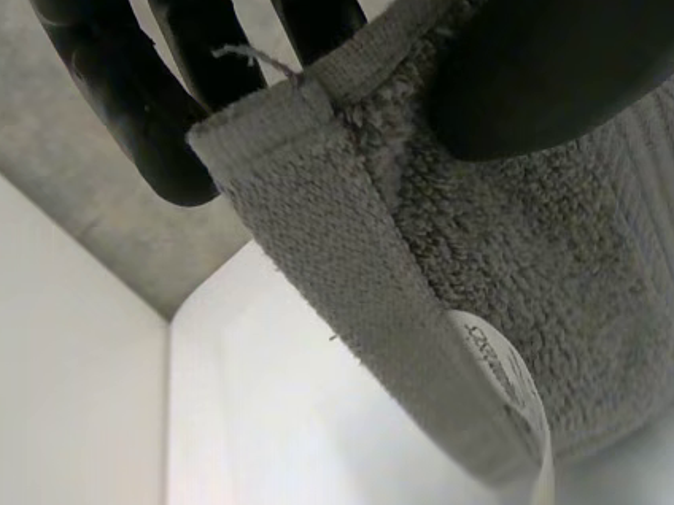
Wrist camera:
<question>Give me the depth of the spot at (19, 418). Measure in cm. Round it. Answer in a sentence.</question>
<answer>The camera sees the spot at (19, 418) at a depth of 42 cm.</answer>
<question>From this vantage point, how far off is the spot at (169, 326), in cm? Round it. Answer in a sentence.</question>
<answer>Measured from the camera, the spot at (169, 326) is 73 cm away.</answer>
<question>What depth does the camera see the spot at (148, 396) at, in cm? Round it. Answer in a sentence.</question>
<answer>In this image, the depth of the spot at (148, 396) is roughly 58 cm.</answer>
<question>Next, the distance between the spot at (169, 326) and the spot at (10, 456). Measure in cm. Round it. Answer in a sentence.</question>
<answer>From the spot at (169, 326) to the spot at (10, 456) it is 35 cm.</answer>
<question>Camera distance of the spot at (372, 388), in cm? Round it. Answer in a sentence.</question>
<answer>The distance from the camera to the spot at (372, 388) comes out to 39 cm.</answer>
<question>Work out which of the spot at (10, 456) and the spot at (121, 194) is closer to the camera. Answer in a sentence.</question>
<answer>Between the spot at (10, 456) and the spot at (121, 194), the one that comes first in depth is the spot at (10, 456).</answer>
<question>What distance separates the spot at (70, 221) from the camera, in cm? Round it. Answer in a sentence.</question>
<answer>The distance between the lens and the spot at (70, 221) is 70 cm.</answer>
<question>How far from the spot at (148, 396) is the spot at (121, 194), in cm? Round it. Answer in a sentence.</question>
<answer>The 3D distance between the spot at (121, 194) and the spot at (148, 396) comes to 25 cm.</answer>
